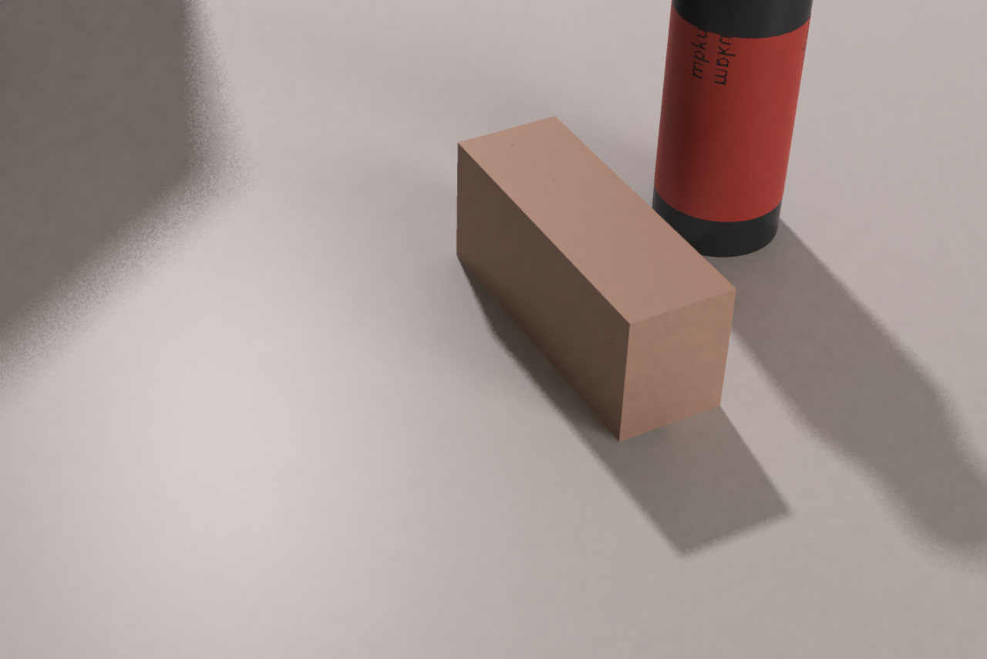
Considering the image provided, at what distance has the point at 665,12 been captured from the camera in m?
0.734

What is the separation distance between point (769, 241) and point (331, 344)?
16.1 centimetres

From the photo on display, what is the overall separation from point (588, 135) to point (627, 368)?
0.174 meters

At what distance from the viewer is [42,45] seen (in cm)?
70.0

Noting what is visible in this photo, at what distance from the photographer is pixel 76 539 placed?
0.487 metres

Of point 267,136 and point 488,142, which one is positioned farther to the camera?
point 267,136

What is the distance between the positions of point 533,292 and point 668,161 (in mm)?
76

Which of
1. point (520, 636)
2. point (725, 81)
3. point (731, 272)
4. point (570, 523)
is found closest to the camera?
point (520, 636)

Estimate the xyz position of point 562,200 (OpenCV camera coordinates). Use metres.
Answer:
(0.022, -0.040, 0.543)

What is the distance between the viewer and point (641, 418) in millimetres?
522

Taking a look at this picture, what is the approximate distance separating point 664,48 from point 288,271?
210mm

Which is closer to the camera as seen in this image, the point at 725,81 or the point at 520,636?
the point at 520,636

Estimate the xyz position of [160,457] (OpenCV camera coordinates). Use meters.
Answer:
(-0.099, 0.038, 0.514)

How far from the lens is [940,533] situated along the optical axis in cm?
49.6

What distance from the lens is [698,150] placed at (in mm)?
575

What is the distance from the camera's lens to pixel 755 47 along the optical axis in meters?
0.547

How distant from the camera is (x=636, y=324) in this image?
0.496 metres
